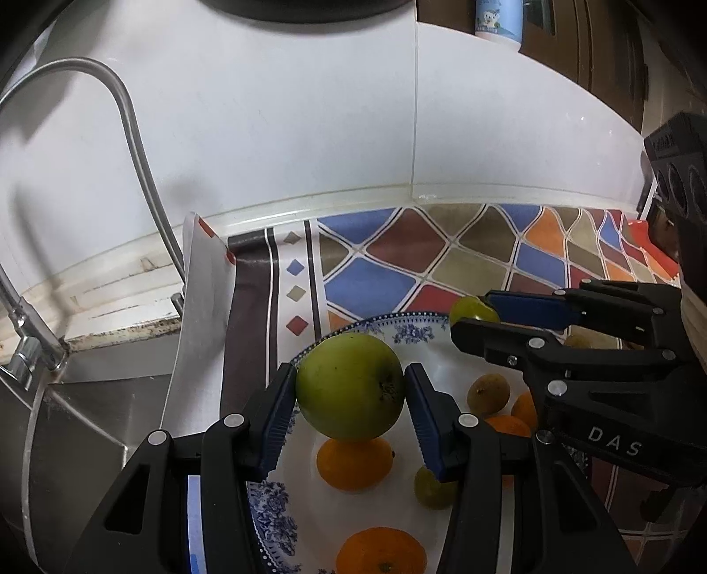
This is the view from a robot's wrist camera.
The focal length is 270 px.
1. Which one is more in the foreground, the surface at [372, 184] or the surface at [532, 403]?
the surface at [532, 403]
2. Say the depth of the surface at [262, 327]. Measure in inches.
8.3 in
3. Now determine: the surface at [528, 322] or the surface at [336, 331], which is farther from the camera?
the surface at [336, 331]
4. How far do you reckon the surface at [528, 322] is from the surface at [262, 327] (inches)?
7.5 in
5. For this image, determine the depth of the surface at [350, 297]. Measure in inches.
9.3 in
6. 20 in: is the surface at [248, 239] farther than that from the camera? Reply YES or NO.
NO
